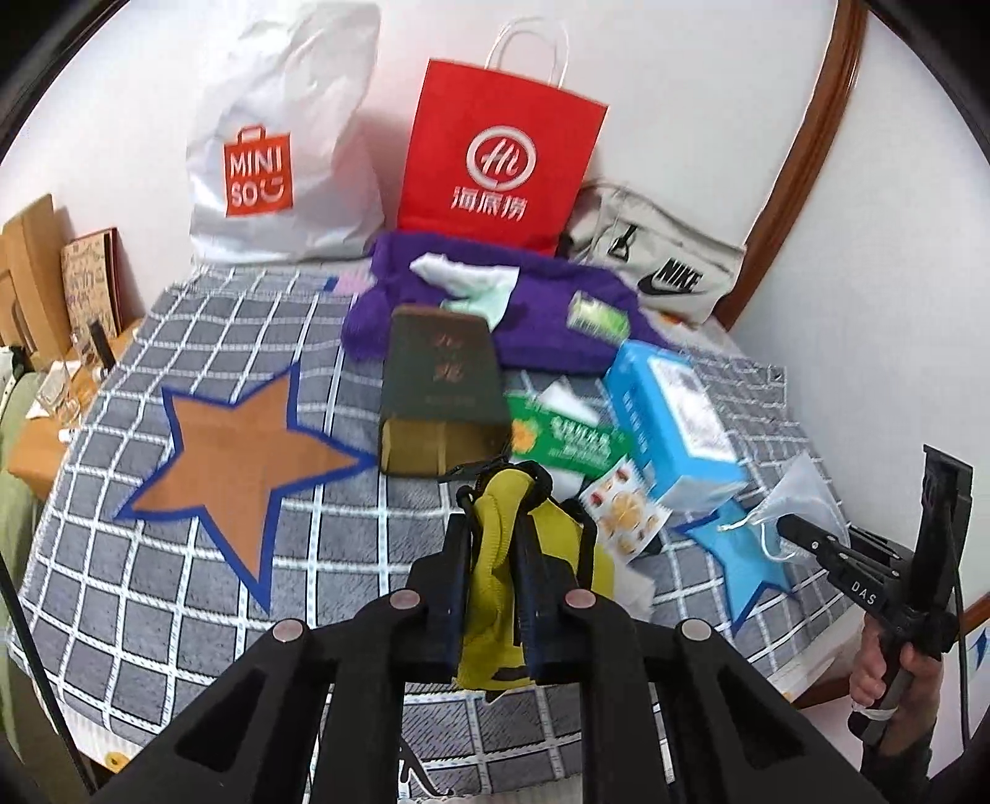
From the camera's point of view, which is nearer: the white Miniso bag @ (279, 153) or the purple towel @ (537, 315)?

I'd say the white Miniso bag.

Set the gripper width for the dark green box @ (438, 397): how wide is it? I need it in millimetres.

About 75 millimetres, judging by the image.

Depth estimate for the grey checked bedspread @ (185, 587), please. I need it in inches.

It's about 6.2 inches away.

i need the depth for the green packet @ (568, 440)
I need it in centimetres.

Somewhere near 26.5 centimetres.

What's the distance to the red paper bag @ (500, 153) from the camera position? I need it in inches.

14.9 inches from the camera.

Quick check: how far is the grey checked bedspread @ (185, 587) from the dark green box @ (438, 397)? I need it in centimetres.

Around 20.0 centimetres, point to point.

